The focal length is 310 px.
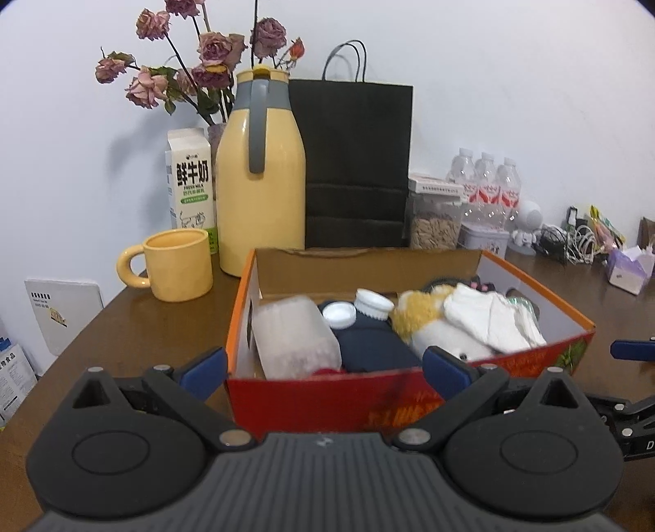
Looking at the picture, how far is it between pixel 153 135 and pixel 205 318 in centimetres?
51.8

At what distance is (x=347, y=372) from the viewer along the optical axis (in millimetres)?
233

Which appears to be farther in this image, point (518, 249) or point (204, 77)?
point (518, 249)

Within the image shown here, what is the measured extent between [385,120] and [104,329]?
0.546 metres

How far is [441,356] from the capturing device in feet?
0.399

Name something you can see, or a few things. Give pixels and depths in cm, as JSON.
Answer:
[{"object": "box", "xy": [392, 393], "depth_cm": 17.7}, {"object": "bench", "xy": [135, 327], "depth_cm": 31.2}]

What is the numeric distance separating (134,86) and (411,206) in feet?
1.757

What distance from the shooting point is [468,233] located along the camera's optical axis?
1.875 ft

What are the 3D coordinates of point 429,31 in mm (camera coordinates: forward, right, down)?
(500, 236, -548)

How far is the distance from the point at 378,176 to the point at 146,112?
558mm

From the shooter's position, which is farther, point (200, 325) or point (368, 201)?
point (368, 201)

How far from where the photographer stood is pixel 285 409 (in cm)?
17.2

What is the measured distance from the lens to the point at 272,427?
180 mm

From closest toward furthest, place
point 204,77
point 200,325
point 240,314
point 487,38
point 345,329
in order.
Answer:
point 240,314, point 345,329, point 200,325, point 204,77, point 487,38

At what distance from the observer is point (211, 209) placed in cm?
51.0

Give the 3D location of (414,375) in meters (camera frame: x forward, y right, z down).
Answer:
(0.173, 0.054, 0.062)

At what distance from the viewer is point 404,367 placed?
0.226 m

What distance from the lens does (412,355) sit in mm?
245
